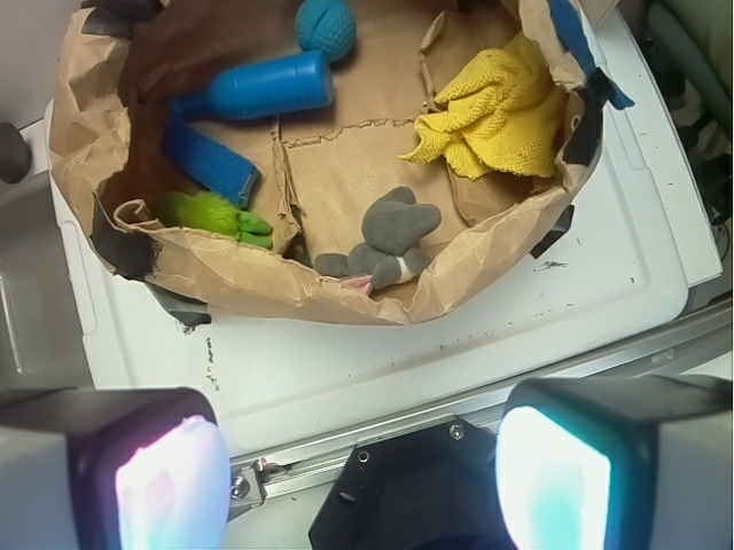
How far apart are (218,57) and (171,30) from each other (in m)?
0.040

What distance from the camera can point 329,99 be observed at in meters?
0.236

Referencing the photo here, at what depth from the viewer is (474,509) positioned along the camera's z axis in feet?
0.610

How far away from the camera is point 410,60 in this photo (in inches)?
10.19

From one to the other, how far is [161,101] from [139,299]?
0.140 meters

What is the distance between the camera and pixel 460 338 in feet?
0.825

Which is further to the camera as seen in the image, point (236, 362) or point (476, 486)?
point (236, 362)

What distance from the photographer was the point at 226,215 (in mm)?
227

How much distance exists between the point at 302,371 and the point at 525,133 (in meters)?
0.202

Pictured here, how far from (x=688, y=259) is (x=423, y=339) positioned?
0.661 ft

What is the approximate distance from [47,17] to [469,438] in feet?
1.268

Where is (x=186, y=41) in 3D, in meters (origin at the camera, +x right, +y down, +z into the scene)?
(-0.108, -0.160, 0.241)

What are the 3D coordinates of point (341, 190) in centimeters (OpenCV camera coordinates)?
(-0.5, -6.0, 25.3)

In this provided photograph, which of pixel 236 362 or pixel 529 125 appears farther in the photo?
pixel 236 362

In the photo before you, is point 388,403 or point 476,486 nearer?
point 476,486

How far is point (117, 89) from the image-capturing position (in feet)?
0.571

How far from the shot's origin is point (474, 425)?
0.800ft

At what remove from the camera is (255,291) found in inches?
5.29

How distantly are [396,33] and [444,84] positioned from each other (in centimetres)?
5.5

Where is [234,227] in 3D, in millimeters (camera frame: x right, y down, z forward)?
(-69, -32, 228)

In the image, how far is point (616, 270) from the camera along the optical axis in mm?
249
